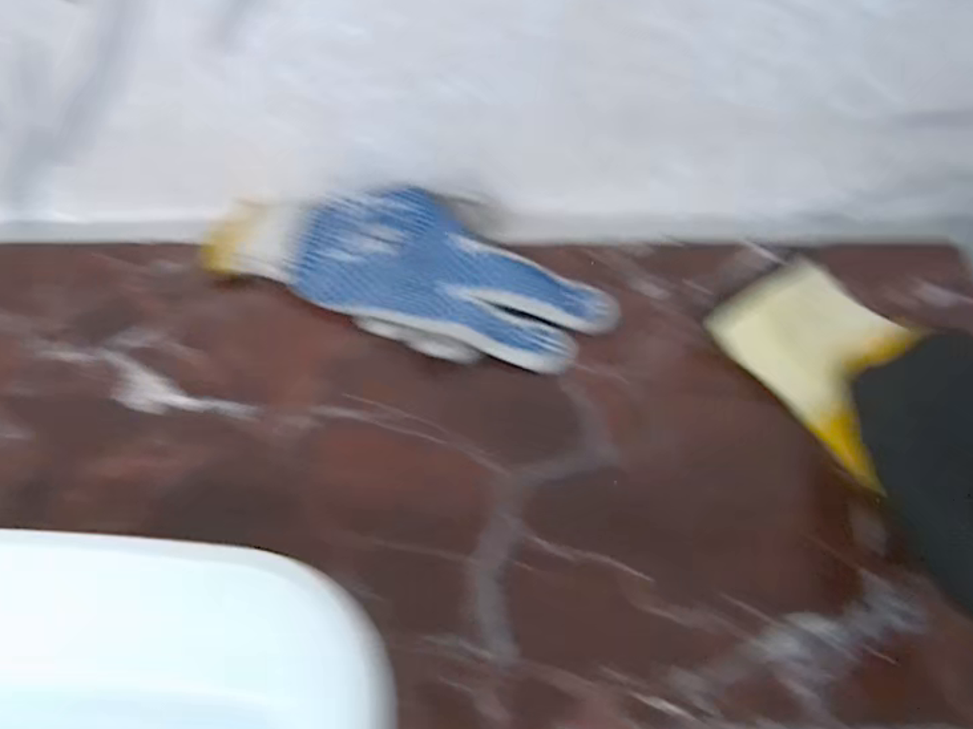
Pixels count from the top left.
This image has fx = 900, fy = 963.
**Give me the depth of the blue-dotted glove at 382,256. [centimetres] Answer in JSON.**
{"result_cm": 47.3}

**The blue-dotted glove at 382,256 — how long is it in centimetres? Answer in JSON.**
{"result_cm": 19.3}

